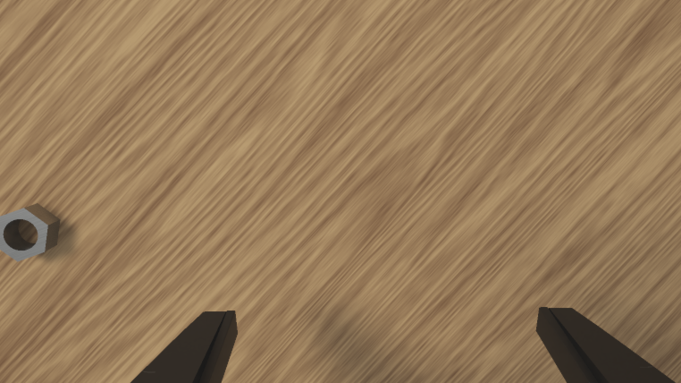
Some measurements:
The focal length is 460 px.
**my fingertips and the nut, less than 20 centimeters apart? Answer yes or no.**
Yes

**Please report the distance between the lens and the surface at column 580, row 138. Reply in plain English.**
Roughly 18.0 centimeters.

**how much further does the gripper need to advance to be level with the surface at column 626, row 115
Reply in plain English.**
The surface at column 626, row 115: 7.2 centimeters.

**Looking down from my wrist, is the surface at column 626, row 115 off to my left? Answer yes or no.**
No

